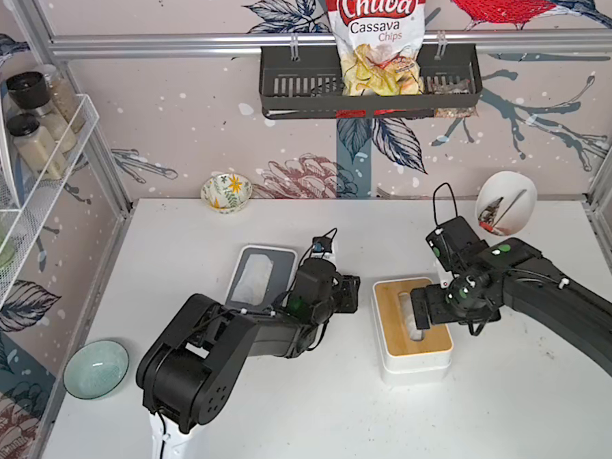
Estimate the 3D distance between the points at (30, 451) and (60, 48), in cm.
74.3
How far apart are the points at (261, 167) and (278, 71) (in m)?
0.31
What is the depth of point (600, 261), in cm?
111.8
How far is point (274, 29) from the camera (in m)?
0.96
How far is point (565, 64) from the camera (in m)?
1.03
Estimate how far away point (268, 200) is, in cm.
125.8
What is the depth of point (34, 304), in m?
0.93
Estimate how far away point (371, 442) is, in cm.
85.3
